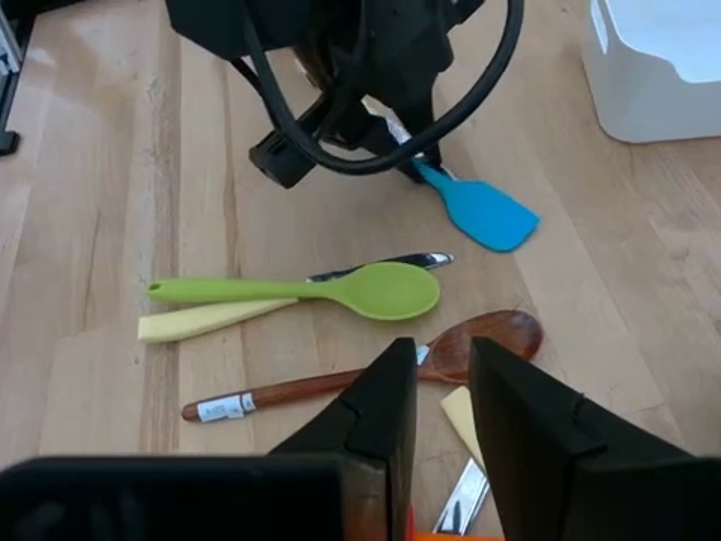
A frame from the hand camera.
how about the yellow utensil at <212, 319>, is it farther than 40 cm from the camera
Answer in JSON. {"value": false}
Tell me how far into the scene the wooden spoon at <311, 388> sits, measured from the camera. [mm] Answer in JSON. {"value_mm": 301}
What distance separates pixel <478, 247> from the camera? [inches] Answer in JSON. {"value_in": 13.1}
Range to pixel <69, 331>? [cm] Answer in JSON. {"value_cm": 37.0}
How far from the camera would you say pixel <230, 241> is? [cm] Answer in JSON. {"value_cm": 38.3}
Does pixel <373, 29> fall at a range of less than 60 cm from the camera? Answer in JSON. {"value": true}
